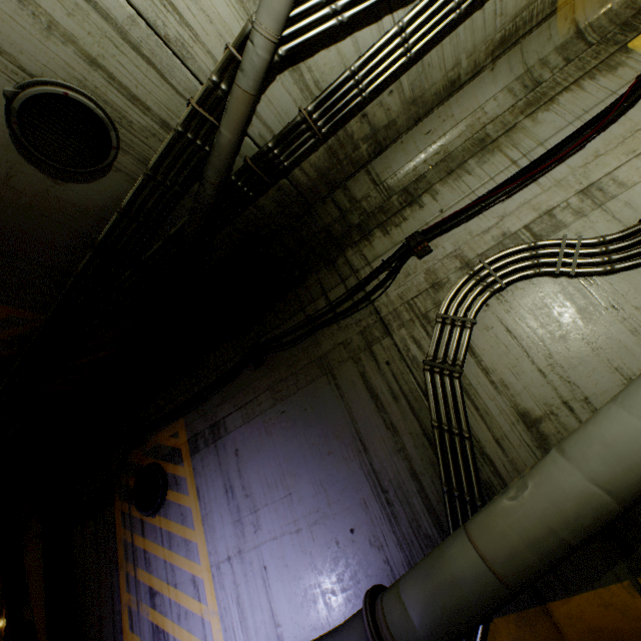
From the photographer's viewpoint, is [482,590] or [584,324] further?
[584,324]

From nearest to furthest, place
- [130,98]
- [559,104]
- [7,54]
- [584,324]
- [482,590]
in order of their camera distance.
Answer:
[482,590] < [7,54] < [130,98] < [584,324] < [559,104]

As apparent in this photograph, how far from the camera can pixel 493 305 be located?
3.75 m

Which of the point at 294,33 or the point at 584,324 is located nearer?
the point at 294,33

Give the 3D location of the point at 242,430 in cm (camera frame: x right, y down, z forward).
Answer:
(-121, 171, 501)

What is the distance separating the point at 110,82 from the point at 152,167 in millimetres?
764

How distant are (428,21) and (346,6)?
3.32 ft

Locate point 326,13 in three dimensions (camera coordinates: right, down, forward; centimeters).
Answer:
(5, -282, 294)

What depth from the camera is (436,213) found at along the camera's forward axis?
14.5 feet

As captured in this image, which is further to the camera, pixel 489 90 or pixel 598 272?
pixel 489 90

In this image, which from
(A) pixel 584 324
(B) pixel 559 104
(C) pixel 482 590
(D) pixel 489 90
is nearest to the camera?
(C) pixel 482 590

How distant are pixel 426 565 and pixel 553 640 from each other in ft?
5.08

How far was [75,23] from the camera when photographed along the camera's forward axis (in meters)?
2.52

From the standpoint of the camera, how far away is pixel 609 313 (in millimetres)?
3213

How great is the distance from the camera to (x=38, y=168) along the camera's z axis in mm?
3207

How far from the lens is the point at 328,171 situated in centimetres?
452

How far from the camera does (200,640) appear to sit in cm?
440

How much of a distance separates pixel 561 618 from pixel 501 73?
6.06 m

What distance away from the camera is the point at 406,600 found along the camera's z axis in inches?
94.8

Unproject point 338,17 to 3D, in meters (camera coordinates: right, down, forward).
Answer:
(0.16, -2.85, 3.01)

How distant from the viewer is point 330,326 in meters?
4.75

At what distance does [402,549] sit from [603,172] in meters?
4.74

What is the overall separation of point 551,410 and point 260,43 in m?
4.43
